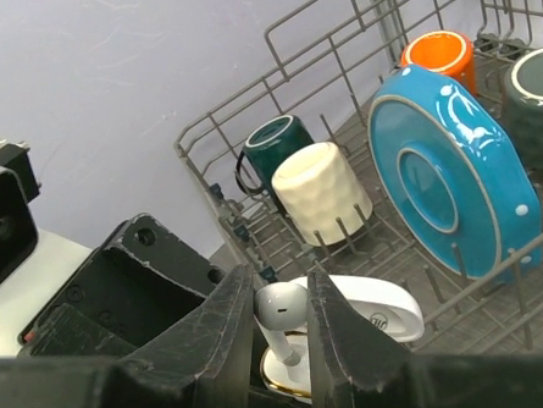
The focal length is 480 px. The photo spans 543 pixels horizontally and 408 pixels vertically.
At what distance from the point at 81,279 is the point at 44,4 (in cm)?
48.2

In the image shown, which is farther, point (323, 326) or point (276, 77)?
point (276, 77)

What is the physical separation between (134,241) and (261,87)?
22.79 inches

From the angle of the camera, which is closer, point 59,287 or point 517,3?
point 59,287

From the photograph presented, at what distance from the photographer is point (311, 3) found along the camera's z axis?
2.243 ft

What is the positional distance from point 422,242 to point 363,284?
12.65 inches

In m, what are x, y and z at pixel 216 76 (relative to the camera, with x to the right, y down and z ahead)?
(-0.077, -0.180, 0.690)

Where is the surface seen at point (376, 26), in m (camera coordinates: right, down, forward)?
(0.181, -0.304, 0.828)

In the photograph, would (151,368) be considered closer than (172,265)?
Yes

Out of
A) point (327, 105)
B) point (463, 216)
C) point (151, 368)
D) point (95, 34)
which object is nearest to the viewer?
point (151, 368)

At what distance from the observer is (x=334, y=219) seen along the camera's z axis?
0.503 m

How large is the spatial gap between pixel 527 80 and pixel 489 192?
198 millimetres

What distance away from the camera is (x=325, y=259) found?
1.708ft

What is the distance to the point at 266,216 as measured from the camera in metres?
0.662

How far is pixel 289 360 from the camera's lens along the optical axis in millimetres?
155

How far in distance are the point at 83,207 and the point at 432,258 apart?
43.7cm

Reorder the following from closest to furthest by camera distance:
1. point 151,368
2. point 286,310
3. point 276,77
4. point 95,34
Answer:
point 151,368 < point 286,310 < point 95,34 < point 276,77

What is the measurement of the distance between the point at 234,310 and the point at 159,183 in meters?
0.596

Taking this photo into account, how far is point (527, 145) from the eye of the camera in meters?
0.460

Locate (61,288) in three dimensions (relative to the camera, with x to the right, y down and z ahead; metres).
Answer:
(-0.077, 0.031, 0.175)

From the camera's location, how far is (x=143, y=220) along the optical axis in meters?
0.191

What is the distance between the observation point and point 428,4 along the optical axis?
77.4 cm

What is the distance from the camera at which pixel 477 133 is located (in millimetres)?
302
